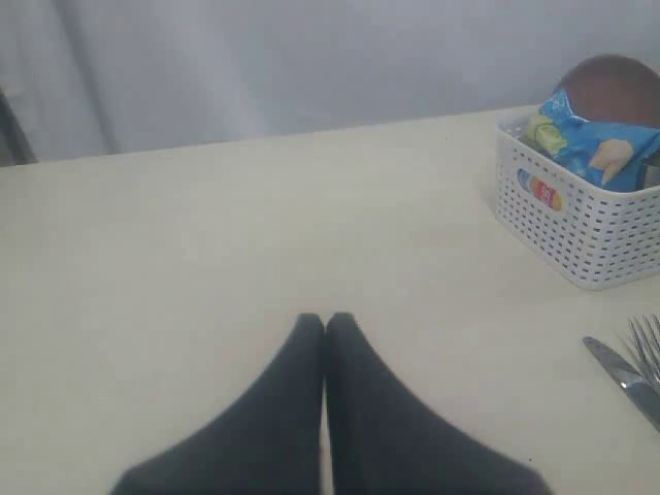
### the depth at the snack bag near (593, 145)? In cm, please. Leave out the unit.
36.9

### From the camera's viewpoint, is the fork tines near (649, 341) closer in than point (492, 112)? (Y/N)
Y

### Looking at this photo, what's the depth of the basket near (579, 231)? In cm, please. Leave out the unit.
37.2

